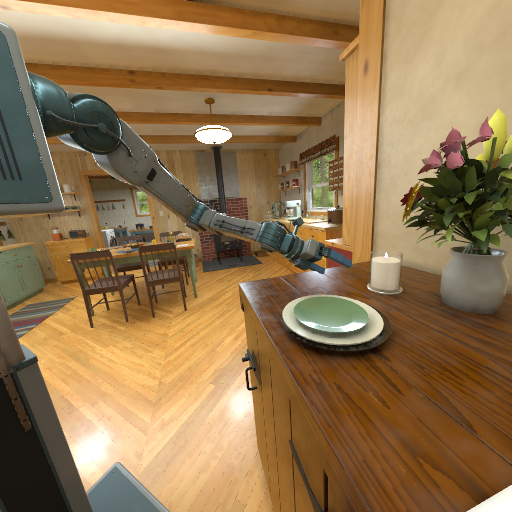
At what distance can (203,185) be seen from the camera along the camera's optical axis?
4702 mm

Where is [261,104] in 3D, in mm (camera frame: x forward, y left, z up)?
(2734, -71, 1965)

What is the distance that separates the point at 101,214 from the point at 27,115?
879.0 cm

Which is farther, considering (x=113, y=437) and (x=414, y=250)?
(x=113, y=437)

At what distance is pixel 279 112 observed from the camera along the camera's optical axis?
9.905 feet

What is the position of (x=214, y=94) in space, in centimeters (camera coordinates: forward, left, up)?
(240.4, 47.3, 184.2)

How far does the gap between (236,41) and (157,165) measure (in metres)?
1.805

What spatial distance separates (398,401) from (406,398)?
1.6 cm

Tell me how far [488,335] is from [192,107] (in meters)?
3.286

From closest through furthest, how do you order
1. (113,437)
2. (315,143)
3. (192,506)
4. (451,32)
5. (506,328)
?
1. (506,328)
2. (451,32)
3. (192,506)
4. (113,437)
5. (315,143)

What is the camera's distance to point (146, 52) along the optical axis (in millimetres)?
1697

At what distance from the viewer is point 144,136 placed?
3473 mm

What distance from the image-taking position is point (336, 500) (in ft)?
0.975

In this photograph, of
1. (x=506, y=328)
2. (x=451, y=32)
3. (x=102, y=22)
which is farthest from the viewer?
(x=102, y=22)

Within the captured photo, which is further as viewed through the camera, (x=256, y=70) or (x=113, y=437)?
(x=256, y=70)

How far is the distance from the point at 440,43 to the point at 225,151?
448.0 cm

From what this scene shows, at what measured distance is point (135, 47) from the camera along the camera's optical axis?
1.637m

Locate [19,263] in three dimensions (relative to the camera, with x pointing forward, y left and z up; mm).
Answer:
(3338, 3745, -119)

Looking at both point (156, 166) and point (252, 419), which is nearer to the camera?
point (156, 166)

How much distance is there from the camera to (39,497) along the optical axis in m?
0.511

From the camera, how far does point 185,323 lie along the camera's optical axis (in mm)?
2355

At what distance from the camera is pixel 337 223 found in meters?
2.662

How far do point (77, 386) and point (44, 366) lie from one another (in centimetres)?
55.8
